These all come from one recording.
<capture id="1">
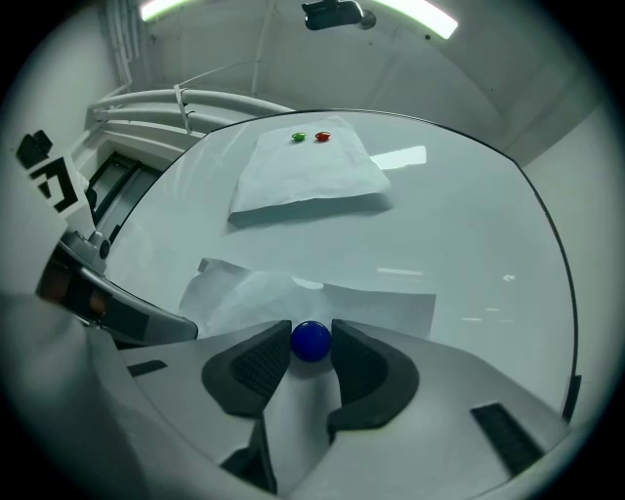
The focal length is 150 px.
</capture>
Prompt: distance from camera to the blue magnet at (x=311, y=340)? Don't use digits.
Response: Ninety-eight millimetres

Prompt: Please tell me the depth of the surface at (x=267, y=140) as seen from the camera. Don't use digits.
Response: Two hundred eighty-six millimetres

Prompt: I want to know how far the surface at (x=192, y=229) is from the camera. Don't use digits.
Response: One hundred eighty-one millimetres

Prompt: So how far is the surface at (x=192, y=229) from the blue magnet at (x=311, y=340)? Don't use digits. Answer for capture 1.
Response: Two hundred fifteen millimetres

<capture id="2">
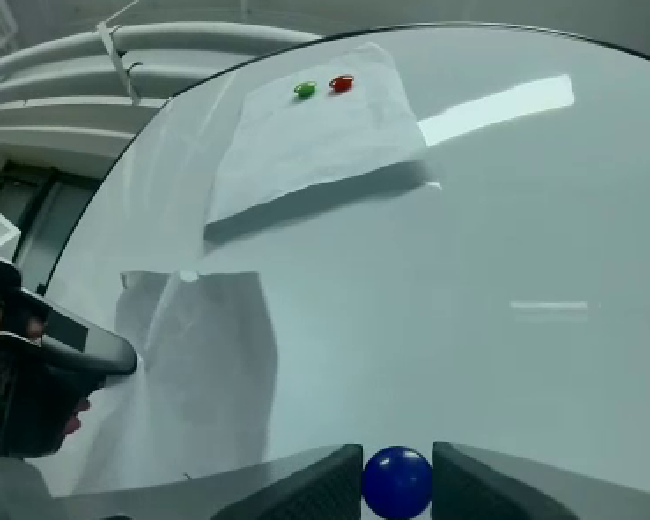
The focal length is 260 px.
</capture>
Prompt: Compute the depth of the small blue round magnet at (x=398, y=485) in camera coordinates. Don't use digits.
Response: Seventy-seven millimetres

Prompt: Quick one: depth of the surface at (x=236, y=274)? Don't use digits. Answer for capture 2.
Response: Two hundred eight millimetres

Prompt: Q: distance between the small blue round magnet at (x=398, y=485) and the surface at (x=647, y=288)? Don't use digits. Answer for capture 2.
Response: One hundred seventy-six millimetres

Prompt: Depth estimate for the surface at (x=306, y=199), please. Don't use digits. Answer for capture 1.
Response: One hundred fifty-six millimetres

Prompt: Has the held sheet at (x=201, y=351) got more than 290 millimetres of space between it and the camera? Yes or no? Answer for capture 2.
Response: No

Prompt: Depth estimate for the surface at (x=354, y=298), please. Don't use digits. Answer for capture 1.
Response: One hundred ten millimetres

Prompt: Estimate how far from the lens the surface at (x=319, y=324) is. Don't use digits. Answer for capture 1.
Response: One hundred ten millimetres

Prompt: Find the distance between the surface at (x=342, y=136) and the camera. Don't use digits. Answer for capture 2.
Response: Two hundred thirty-eight millimetres

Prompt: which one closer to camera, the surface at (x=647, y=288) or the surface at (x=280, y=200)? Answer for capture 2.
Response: The surface at (x=647, y=288)

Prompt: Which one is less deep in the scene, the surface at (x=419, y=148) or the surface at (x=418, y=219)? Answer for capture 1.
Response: The surface at (x=418, y=219)

